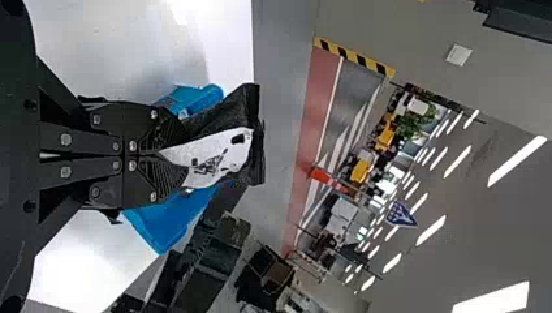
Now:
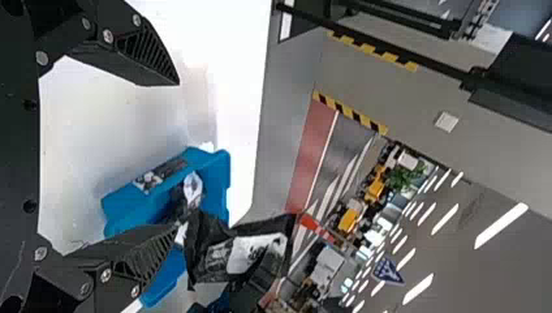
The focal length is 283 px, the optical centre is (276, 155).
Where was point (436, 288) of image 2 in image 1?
[449, 229]
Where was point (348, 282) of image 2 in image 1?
[363, 230]
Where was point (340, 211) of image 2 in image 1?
[351, 163]
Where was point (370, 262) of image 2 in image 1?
[383, 210]
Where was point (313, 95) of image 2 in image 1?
[314, 43]
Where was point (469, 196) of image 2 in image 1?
[483, 136]
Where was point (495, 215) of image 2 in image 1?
[509, 153]
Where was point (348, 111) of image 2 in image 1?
[352, 56]
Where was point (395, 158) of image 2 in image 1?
[404, 105]
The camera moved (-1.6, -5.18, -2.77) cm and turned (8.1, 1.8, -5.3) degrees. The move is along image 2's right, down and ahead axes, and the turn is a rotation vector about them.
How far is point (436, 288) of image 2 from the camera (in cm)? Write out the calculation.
Same point in image 1: (449, 229)
Lens distortion: small
Corrected for the turn = (449, 229) rotated by (-8.1, -1.8, 5.3) degrees = (436, 288)
Shift in x = 436 − 436 = 0 px, too small to triangulate
Depth ≈ 479.1 cm
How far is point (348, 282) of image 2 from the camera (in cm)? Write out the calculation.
Same point in image 1: (363, 230)
Lens distortion: small
Corrected for the turn = (363, 230) rotated by (-8.1, -1.8, 5.3) degrees = (348, 282)
Shift in x = 348 − 348 = 0 px, too small to triangulate
Depth ≈ 880.1 cm
